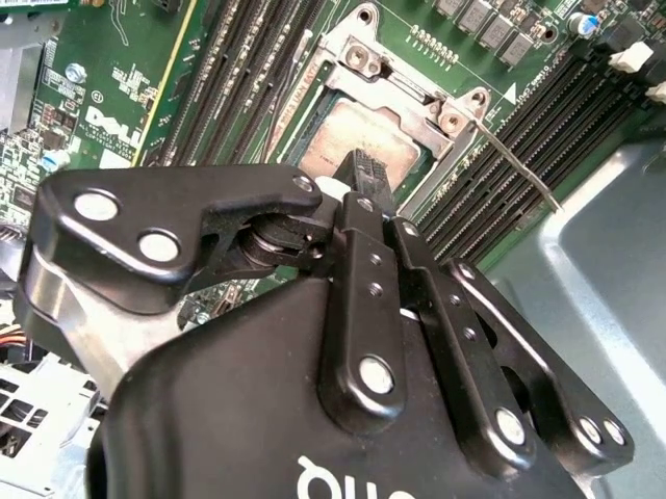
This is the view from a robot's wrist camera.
> Is it the cpu near 342,129 or the surface at 349,335 that's farther from the camera?
cpu near 342,129
> Is it the surface at 133,168 or the surface at 445,37 that's farther from the camera?
surface at 445,37
> Is it the surface at 424,449 or the surface at 587,422 that's farther from the camera?
surface at 587,422
> How far is the surface at 592,284 from where the picture was taken (metres)? No need to be exact.
0.16
> Can you tell how far the surface at 562,338 is from the camera (metres)? No need to be exact.
0.16
> distance the surface at 587,422 and the cpu near 342,129
In metres, please. No need to be exact.
0.13
